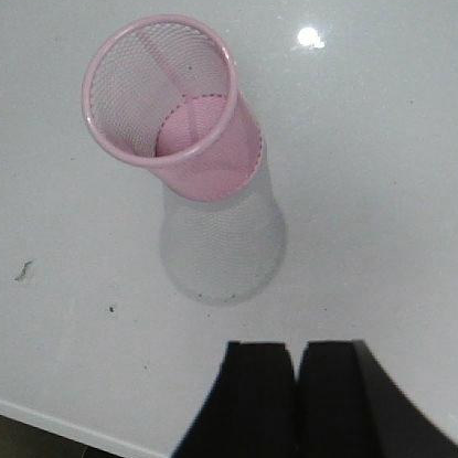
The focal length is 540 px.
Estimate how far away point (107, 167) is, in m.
0.41
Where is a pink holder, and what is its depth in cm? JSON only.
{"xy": [164, 108], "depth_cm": 38.5}
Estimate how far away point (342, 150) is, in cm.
38.3
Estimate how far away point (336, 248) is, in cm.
37.1
